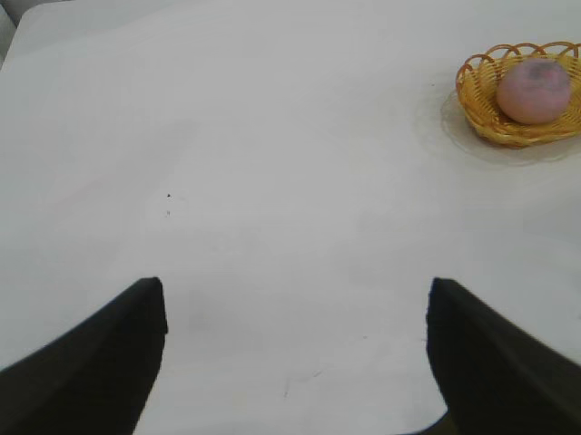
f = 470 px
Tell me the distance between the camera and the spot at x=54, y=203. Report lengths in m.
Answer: Looks like 0.424 m.
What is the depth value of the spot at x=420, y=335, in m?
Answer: Around 0.348 m.
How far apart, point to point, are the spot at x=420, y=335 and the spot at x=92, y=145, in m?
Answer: ~0.352 m
